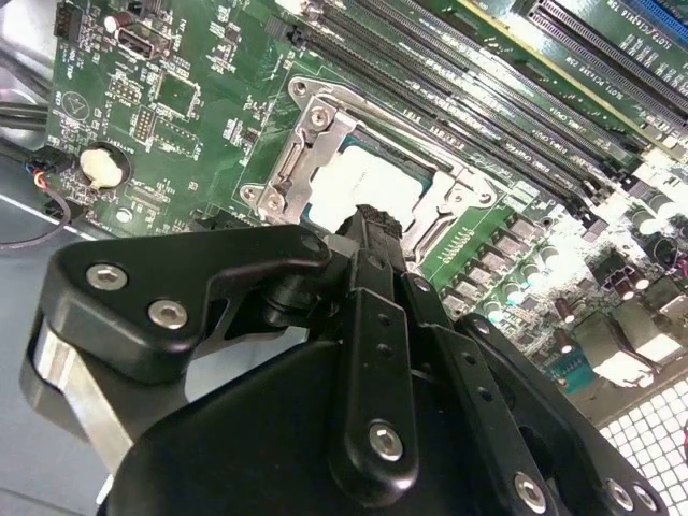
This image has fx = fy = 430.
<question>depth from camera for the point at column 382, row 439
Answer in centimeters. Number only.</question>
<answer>6.3</answer>
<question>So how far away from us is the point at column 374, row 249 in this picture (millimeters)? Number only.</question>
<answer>131</answer>
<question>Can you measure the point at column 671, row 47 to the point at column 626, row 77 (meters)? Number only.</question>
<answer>0.021</answer>
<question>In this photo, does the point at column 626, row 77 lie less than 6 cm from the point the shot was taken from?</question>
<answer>no</answer>
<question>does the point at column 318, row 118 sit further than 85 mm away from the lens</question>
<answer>yes</answer>
